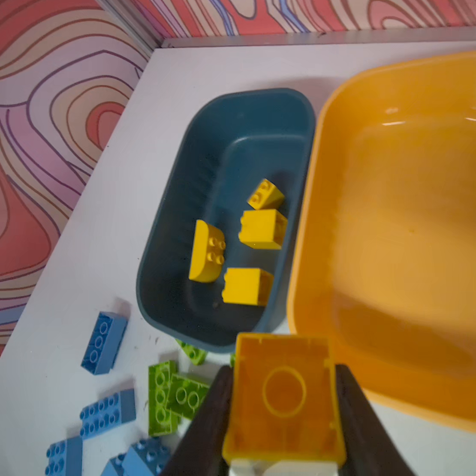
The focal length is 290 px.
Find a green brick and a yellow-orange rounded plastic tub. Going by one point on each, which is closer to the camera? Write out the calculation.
Green brick: pixel (164, 421), depth ≈ 30.2 cm
Yellow-orange rounded plastic tub: pixel (430, 267), depth ≈ 24.2 cm
Depths: 24.2 < 30.2
Closer to the camera: yellow-orange rounded plastic tub
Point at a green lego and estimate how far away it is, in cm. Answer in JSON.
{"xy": [187, 391], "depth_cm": 29.1}
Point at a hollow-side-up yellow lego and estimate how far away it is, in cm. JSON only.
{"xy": [210, 244], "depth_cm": 32.0}
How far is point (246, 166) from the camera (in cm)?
36.7
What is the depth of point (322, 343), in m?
0.09
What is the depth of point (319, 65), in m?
0.38
